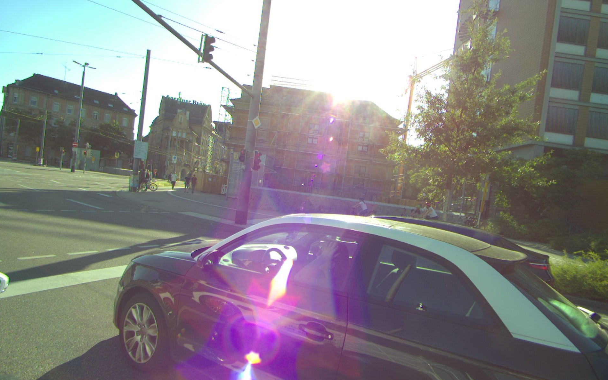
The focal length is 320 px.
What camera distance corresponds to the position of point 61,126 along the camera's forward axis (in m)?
70.4

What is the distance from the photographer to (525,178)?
8514mm

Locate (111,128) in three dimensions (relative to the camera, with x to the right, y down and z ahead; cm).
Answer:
(-4438, -1358, 7337)

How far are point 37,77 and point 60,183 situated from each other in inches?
2870

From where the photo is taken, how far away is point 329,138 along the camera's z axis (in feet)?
121

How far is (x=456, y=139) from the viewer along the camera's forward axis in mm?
9424

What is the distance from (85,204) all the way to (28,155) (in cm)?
7853

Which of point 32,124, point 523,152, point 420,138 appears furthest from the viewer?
point 32,124

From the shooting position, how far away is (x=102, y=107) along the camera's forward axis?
80.6 meters

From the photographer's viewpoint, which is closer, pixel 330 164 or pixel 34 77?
pixel 330 164

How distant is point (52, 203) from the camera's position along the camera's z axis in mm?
12639

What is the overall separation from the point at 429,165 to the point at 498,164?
5.71 ft

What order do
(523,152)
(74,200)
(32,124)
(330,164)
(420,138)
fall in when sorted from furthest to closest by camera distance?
(32,124) → (330,164) → (523,152) → (74,200) → (420,138)

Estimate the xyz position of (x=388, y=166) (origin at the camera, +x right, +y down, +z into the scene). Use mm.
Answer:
(10216, -2752, 38086)

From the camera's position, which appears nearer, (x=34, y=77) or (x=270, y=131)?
(x=270, y=131)

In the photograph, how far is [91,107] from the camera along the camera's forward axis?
79.3 m

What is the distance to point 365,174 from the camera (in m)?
38.3

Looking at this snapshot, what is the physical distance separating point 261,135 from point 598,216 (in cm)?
3217

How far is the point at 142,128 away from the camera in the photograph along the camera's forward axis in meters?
24.2

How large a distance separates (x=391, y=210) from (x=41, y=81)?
90.0m

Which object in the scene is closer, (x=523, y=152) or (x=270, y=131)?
(x=523, y=152)

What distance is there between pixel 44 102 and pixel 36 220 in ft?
279

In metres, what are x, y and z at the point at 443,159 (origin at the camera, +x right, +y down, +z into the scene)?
(3.93, -0.82, 8.89)
